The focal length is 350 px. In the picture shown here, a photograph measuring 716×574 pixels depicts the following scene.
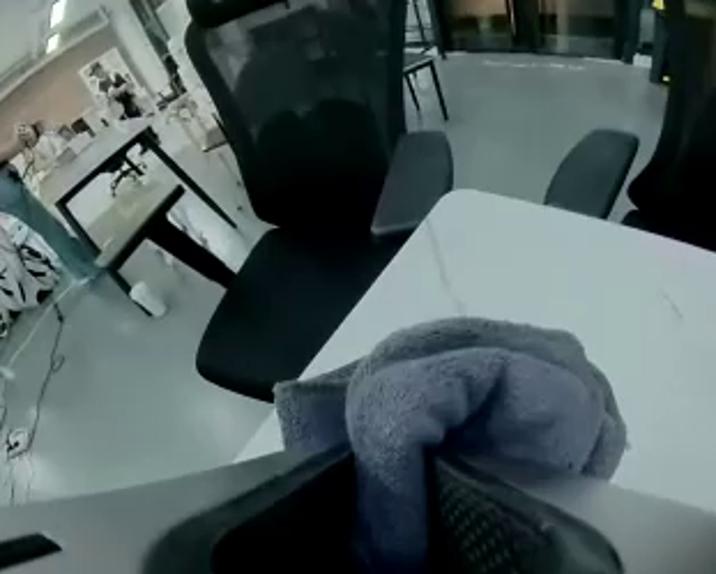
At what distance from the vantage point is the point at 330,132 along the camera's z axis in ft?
2.352

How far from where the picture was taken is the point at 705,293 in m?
0.188

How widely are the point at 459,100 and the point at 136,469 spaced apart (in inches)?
106.64

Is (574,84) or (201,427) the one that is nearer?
(201,427)

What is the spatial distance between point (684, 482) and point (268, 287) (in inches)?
30.90

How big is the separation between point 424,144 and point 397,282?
26.4 cm

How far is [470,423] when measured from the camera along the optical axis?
0.098m

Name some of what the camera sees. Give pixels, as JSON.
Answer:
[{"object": "cloth", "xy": [477, 399]}]

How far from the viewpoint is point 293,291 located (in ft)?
2.530

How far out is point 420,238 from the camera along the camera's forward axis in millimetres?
323

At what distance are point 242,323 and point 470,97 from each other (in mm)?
2188

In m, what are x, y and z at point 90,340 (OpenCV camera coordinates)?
(-1.569, 0.314, 1.798)

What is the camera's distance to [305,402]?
0.112m

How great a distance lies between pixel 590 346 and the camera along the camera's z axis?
207mm

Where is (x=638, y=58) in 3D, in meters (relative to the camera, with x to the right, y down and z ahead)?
(2.002, -1.665, 1.766)

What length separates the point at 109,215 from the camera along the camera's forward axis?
2.995 metres

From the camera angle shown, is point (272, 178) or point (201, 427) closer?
point (272, 178)

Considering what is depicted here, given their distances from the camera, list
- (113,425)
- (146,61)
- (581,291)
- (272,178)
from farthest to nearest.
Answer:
(146,61) > (113,425) > (272,178) > (581,291)
